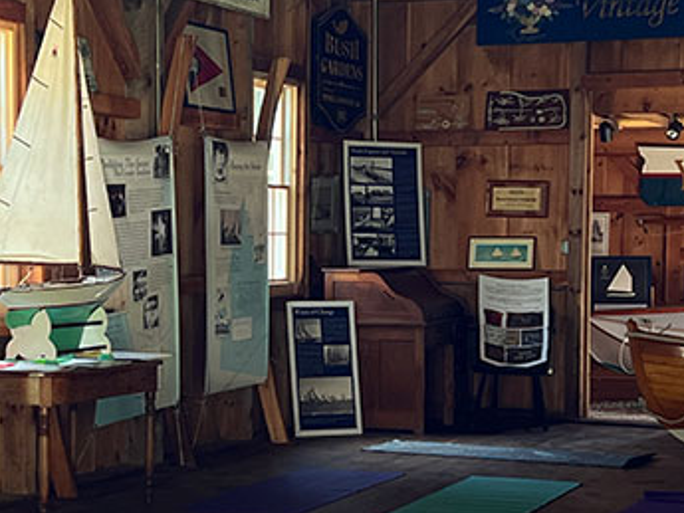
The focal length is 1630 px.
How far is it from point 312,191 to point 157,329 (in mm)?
2935

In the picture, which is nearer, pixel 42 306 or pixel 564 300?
pixel 42 306

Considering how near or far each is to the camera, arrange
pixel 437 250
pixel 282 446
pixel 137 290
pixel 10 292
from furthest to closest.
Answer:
pixel 437 250
pixel 282 446
pixel 137 290
pixel 10 292

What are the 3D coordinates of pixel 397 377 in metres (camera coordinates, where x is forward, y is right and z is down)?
(11.08, 0.38, 0.82)

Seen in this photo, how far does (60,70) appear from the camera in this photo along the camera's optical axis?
6.98 m

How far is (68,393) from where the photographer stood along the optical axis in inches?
269

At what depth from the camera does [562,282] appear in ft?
38.5

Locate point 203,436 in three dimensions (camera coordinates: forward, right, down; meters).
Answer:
(9.92, -0.85, 1.10)

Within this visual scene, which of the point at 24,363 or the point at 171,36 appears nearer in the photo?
the point at 24,363

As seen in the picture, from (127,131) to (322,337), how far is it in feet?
8.18

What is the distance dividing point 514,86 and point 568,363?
204cm

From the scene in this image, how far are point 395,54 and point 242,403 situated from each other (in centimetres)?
316

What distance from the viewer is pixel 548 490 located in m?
8.51

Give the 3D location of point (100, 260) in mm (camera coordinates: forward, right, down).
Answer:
(7264, -1083, 18)

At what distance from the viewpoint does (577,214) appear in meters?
11.7

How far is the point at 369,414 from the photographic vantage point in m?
11.2

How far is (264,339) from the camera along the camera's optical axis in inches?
399

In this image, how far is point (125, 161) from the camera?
855 cm

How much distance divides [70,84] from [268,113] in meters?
3.32

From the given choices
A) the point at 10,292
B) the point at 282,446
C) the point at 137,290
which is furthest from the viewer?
the point at 282,446

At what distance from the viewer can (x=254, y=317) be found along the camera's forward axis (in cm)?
1003

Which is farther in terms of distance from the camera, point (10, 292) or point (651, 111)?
point (651, 111)

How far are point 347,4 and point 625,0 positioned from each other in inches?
82.1
